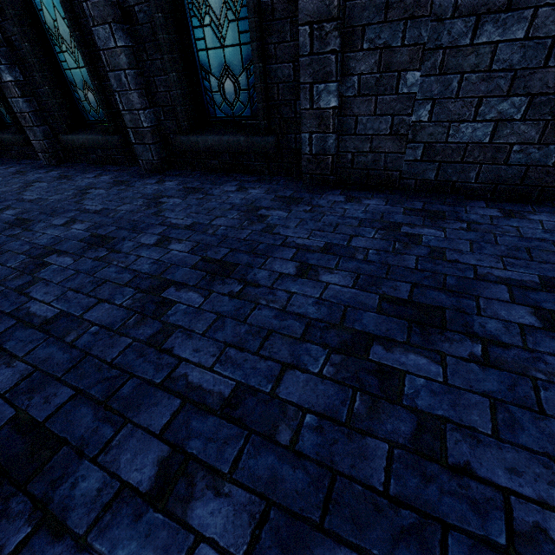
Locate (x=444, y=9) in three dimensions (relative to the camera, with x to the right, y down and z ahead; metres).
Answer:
(1.42, -2.28, 2.36)

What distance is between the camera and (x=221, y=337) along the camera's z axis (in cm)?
168

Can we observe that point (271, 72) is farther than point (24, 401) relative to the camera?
Yes

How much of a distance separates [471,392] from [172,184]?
4.31 m

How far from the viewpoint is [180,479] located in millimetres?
1102

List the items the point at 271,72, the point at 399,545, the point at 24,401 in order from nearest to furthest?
the point at 399,545 < the point at 24,401 < the point at 271,72

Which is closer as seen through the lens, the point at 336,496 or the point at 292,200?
the point at 336,496

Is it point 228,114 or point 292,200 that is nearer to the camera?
point 292,200

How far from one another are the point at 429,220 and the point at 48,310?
328 cm

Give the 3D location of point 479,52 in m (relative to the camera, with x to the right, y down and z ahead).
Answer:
(1.75, -1.96, 2.41)

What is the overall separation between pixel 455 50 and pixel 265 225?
2.29m

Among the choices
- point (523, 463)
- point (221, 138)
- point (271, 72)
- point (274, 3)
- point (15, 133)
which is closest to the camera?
point (523, 463)

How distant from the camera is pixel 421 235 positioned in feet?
8.02

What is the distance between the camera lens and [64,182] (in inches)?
188

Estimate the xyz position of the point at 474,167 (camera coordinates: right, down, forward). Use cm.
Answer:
(205, -114, 289)

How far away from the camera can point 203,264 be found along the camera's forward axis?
2.34 meters

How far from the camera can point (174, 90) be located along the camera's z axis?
392 centimetres

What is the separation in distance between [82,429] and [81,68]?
609 centimetres

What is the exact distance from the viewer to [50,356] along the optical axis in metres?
1.66

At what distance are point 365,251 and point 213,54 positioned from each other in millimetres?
3543

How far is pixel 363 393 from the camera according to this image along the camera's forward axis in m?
1.33

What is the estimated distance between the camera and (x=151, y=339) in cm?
171

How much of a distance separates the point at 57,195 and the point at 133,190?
1204 millimetres
